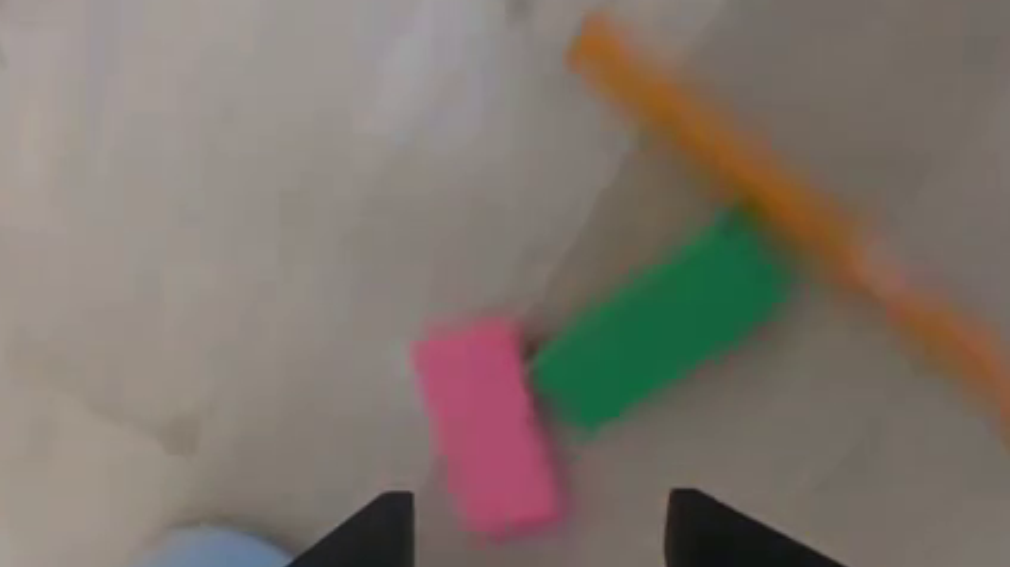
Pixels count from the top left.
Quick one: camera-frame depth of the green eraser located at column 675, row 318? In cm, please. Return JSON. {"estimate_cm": 14.4}
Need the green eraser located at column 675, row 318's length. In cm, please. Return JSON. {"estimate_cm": 5.1}
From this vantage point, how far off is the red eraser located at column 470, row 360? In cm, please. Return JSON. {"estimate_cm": 15.3}
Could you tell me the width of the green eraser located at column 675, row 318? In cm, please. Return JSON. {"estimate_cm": 2.1}
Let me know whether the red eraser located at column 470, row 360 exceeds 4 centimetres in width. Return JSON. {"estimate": false}
